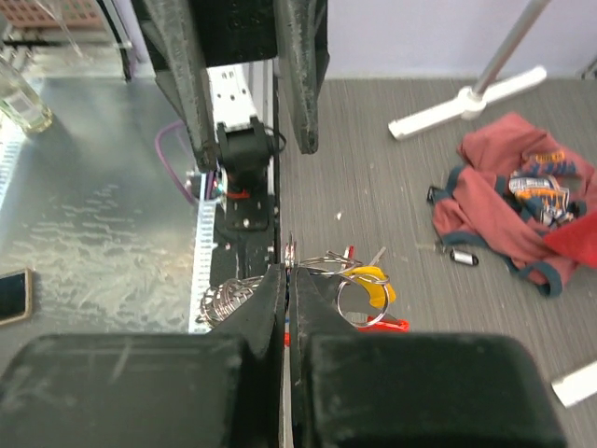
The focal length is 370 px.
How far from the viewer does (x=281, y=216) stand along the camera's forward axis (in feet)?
2.043

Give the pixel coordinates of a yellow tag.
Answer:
(373, 280)

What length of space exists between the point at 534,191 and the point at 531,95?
0.945 feet

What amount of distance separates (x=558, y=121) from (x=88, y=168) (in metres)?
0.903

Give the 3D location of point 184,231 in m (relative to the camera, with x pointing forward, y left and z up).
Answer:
(0.605, 0.180, -0.005)

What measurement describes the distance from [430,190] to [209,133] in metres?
0.586

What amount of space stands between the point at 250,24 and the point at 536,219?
1.912 feet

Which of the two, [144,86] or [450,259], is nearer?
[450,259]

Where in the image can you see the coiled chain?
(229, 299)

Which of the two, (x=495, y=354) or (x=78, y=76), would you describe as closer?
(x=495, y=354)

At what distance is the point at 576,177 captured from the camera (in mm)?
590

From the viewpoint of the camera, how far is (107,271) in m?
0.572

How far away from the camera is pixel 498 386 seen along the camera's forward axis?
31 mm

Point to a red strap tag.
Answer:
[394,325]

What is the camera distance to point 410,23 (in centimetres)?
72.0

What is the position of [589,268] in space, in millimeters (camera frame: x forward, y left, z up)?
(591, -483, -65)

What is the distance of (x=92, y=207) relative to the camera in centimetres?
61.8

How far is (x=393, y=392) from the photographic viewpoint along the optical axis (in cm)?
3.1

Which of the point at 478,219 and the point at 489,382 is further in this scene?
the point at 478,219

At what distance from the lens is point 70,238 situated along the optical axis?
59.4 cm
